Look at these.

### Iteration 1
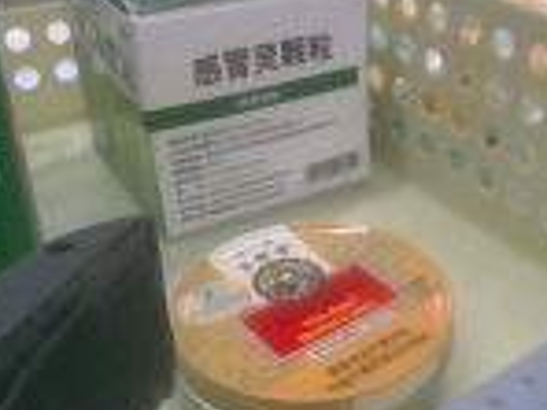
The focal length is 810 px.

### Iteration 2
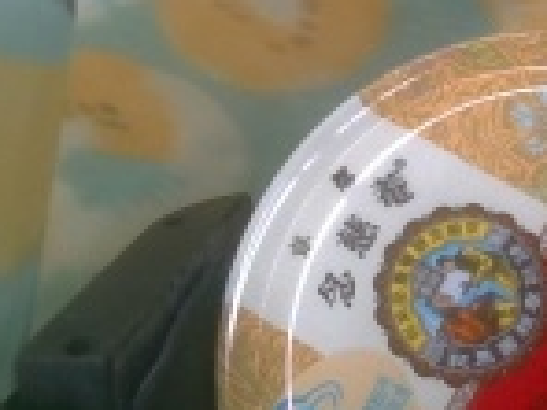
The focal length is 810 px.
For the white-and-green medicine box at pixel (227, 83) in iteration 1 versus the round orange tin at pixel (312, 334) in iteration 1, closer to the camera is the round orange tin.
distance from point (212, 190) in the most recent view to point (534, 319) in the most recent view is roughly 0.091 m
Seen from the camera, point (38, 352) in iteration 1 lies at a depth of 0.075 m.
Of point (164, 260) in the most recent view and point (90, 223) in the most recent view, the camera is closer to point (164, 260) in the most recent view.
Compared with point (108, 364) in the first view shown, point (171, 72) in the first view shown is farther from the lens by 0.160 m.
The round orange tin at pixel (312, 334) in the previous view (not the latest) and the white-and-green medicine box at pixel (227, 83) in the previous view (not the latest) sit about 0.092 m from each other.
